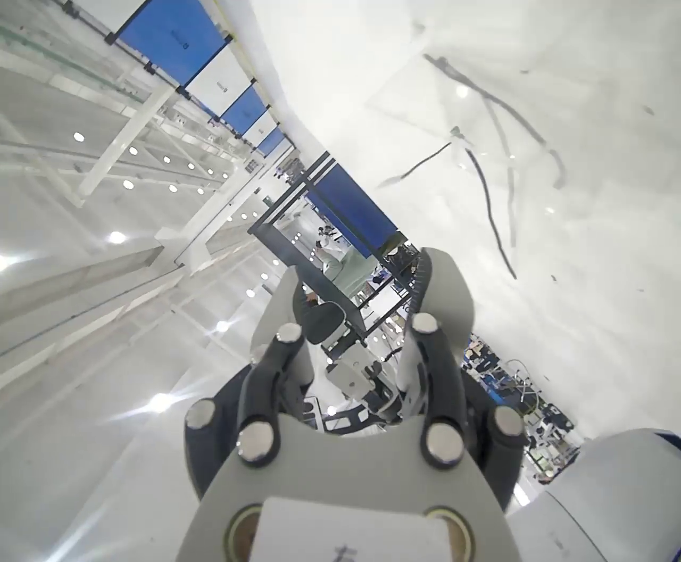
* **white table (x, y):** 584,265
